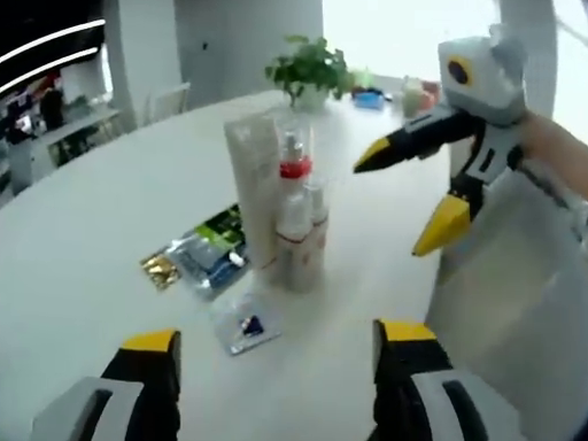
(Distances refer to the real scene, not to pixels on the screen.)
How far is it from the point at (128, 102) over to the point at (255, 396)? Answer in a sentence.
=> The 3D distance between the point at (128, 102) and the point at (255, 396) comes to 302 centimeters.
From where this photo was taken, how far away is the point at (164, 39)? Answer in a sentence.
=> Measured from the camera, the point at (164, 39) is 200 centimeters away.
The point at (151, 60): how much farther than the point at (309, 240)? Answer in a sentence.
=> The point at (151, 60) is more remote from the camera than the point at (309, 240) by 176 centimeters.
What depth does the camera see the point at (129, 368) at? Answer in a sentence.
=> From where the picture was taken, the point at (129, 368) is about 6 centimeters away.
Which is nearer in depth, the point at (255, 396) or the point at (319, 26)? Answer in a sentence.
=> Comparing how far the point at (255, 396) and the point at (319, 26) are from the camera, the nearer is the point at (255, 396).
